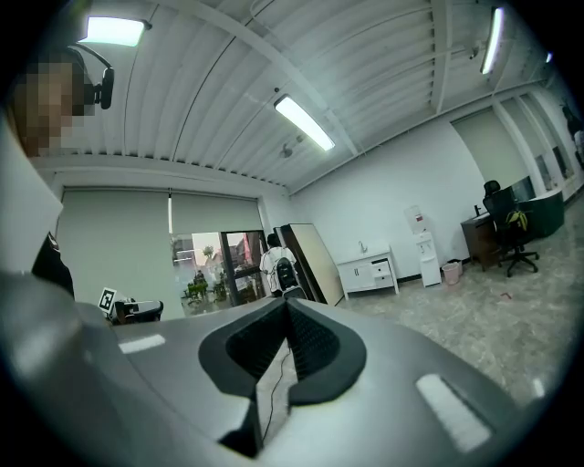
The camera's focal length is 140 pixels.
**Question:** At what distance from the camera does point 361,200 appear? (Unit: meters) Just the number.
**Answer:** 2.749

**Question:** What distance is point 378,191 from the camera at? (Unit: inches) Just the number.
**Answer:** 98.8

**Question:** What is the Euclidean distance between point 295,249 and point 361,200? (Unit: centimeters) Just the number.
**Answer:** 179.2

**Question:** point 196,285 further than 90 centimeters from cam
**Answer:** Yes

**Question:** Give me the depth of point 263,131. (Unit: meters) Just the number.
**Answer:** 1.792

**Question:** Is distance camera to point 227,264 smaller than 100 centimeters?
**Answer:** No

